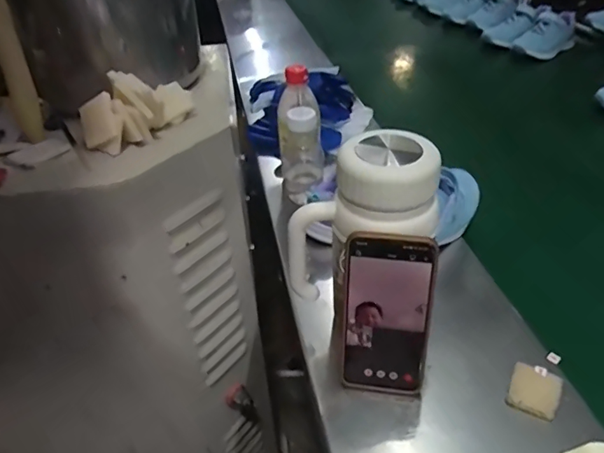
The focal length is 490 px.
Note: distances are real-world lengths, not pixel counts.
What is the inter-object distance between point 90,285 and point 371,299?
0.962ft

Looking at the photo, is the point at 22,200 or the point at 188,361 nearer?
the point at 22,200

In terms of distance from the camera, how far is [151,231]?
49.7 centimetres

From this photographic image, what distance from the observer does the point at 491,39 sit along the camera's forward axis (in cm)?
123.7

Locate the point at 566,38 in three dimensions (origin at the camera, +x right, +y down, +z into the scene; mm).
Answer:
(692, -491, 1239)

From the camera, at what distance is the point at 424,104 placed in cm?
148.7

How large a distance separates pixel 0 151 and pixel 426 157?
42.0 cm

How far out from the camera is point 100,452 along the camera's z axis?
712mm

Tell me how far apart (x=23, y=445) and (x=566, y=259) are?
0.888 meters

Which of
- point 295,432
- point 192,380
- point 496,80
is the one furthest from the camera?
point 496,80

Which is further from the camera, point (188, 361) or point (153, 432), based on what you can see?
point (153, 432)

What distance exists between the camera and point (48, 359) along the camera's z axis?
58.7 cm

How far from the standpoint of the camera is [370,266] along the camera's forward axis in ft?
1.341

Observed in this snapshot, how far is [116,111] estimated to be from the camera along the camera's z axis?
18.67 inches

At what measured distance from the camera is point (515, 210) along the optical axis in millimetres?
833

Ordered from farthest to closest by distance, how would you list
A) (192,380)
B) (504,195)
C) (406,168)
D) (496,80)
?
(496,80) > (504,195) > (192,380) > (406,168)

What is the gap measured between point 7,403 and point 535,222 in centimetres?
84.0

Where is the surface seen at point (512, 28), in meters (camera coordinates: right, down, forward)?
(0.543, -0.511, 1.228)

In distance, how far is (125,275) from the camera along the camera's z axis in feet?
1.677

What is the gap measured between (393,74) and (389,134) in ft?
3.838

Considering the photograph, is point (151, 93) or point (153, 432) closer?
point (151, 93)

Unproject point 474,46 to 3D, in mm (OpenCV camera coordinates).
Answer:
(508, -531, 1407)

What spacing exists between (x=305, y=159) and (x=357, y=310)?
13.41 inches
